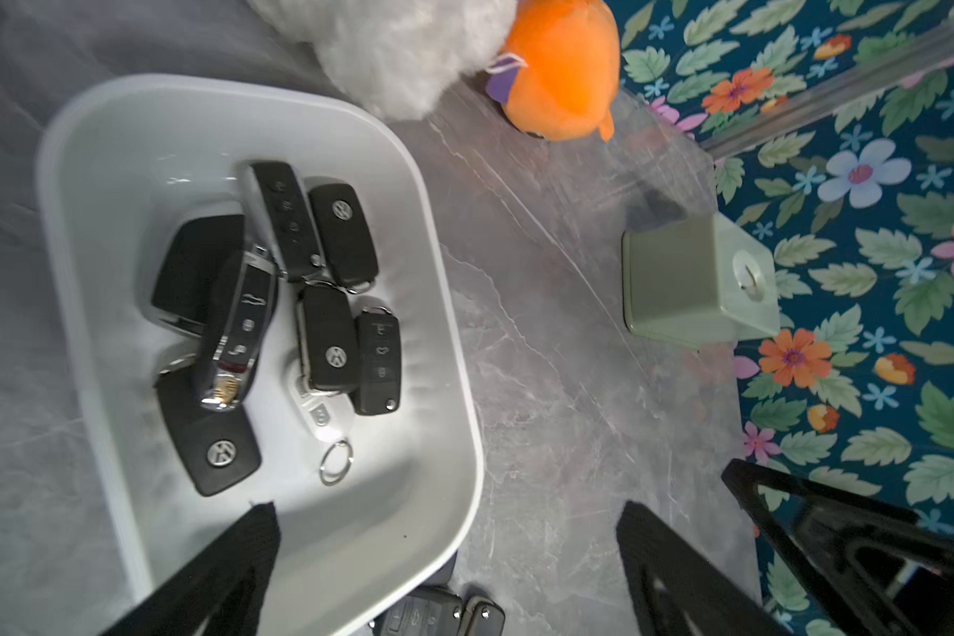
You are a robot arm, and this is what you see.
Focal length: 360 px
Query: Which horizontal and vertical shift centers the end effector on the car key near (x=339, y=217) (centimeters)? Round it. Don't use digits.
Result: Eight centimetres to the left; four centimetres up
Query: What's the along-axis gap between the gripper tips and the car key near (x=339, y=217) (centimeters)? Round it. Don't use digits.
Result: Eighteen centimetres
